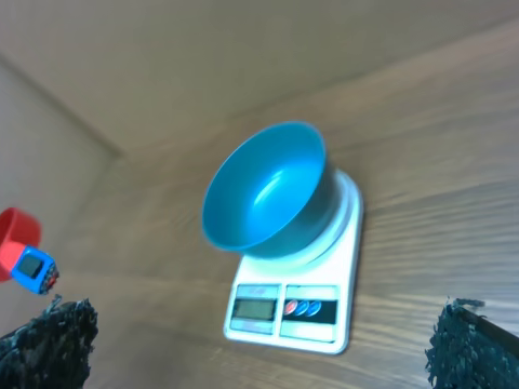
- Estimate how far the display @ column 255, row 309 sits to the left or right of the gripper tips. Use cm. Digits only. Count left as positive.
= 1.6
- Is the white scale @ column 291, row 291 leftward or rightward of the gripper?
= right
- How far must the jaws travel forward to reach the level of the white scale @ column 291, row 291 (cm)? Digits only.
= 23.2
- By how much should the gripper move forward to bring its tips level with the blue bowl @ column 273, row 192 (cm)? Digits only.
= 35.2
